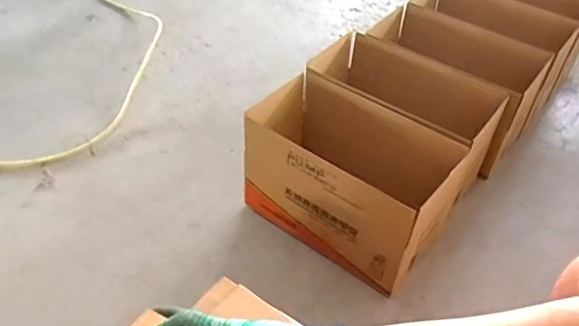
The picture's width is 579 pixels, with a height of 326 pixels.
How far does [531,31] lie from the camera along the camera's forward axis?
1269 mm

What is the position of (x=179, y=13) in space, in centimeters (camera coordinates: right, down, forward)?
(-30.6, -41.5, 155.3)

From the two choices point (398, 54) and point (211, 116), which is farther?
point (211, 116)

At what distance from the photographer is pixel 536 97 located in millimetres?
1217

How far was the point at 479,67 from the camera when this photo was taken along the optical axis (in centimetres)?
122.5

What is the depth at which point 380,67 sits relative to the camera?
116.2cm

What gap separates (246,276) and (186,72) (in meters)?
0.603

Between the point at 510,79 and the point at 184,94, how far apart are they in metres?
0.729

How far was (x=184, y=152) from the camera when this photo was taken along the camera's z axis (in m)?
1.184

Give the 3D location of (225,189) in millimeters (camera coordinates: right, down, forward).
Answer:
(-126, 52, 1103)

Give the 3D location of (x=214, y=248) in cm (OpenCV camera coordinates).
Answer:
(-13.5, 15.5, 101.6)

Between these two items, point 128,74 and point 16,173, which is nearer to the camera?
point 16,173

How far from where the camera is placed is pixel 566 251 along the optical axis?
109.9 cm

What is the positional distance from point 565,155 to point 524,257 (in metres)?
0.264

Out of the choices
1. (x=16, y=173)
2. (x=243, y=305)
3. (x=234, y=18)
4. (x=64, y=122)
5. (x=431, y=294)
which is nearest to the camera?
(x=243, y=305)

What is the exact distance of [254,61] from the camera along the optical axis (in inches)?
57.66

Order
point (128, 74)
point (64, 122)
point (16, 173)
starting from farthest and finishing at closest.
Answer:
point (128, 74) → point (64, 122) → point (16, 173)

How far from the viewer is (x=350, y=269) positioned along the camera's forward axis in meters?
0.973

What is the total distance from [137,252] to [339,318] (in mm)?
373

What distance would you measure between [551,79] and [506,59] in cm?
11.4

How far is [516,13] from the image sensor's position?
4.111 feet

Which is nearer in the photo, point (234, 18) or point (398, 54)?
point (398, 54)

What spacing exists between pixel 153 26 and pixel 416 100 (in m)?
0.712
